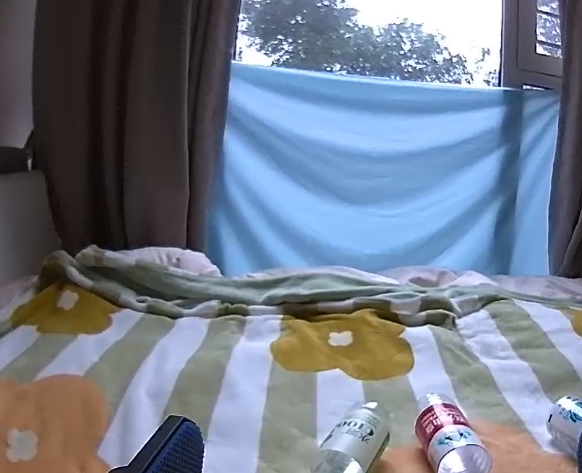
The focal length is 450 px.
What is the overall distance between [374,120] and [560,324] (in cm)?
80.7

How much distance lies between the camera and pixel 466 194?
1298 millimetres

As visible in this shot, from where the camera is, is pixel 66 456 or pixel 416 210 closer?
pixel 66 456

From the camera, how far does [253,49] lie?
1283 millimetres

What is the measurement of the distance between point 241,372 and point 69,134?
885 millimetres

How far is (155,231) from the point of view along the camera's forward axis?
3.734ft

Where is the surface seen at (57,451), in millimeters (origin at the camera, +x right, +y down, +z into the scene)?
(-287, 230, 425)

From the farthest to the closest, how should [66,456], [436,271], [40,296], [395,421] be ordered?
1. [436,271]
2. [40,296]
3. [395,421]
4. [66,456]

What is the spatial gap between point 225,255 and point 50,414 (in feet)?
3.006

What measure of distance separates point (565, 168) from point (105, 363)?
126.6cm

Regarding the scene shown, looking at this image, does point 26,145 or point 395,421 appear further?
point 26,145

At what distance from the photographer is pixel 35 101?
3.631 ft

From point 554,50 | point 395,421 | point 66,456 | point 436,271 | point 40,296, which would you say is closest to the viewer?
point 66,456

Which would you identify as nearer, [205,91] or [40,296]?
[40,296]

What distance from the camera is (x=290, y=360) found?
2.249 feet

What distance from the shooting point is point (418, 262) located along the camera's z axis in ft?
4.363

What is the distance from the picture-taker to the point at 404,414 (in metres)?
0.540

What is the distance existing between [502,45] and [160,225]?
116.7 centimetres

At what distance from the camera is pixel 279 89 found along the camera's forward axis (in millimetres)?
1274

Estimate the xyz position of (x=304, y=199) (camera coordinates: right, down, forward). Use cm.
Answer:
(3.9, -11.0, 132.1)

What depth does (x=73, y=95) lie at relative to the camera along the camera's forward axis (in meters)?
1.107

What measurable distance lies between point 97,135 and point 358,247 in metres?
0.838

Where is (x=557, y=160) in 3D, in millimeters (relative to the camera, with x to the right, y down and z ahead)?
(784, -253, 1163)
